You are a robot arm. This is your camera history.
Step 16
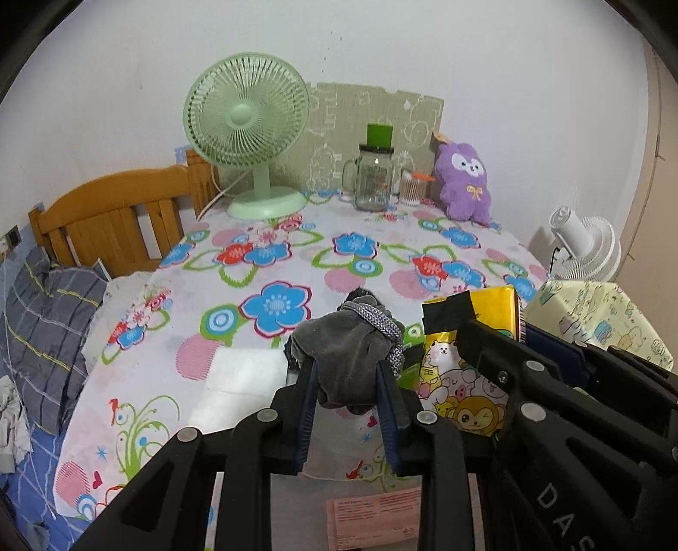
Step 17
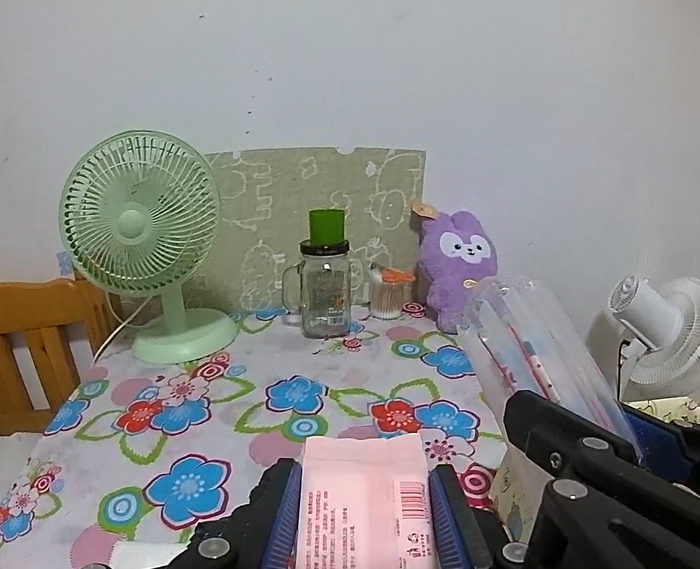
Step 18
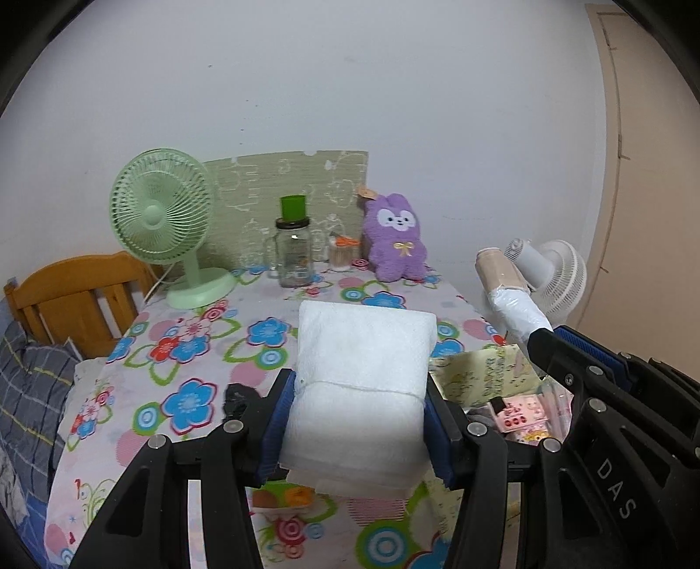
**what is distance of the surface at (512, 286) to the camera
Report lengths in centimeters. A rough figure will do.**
About 15cm.

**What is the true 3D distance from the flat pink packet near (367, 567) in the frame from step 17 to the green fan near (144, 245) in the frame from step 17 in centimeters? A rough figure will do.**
About 46cm.

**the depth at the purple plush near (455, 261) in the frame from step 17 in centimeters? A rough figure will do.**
About 65cm.

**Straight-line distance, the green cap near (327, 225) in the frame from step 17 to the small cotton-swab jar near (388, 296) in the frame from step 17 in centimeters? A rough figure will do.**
About 17cm.

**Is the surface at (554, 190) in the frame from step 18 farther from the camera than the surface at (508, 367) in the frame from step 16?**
Yes.

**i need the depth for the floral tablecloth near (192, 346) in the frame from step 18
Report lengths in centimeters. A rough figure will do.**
About 38cm.

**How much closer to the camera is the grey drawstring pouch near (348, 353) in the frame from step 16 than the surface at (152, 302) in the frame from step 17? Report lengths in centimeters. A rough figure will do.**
58cm.

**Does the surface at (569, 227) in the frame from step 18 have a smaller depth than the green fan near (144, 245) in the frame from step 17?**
No.

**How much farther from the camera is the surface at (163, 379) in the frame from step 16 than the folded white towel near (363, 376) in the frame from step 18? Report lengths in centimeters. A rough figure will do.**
10cm.

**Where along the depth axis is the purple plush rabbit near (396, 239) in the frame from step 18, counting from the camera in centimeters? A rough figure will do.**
About 57cm.

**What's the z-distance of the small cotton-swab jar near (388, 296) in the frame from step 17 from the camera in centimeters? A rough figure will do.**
About 68cm.

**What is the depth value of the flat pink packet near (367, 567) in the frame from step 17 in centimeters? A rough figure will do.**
About 9cm.

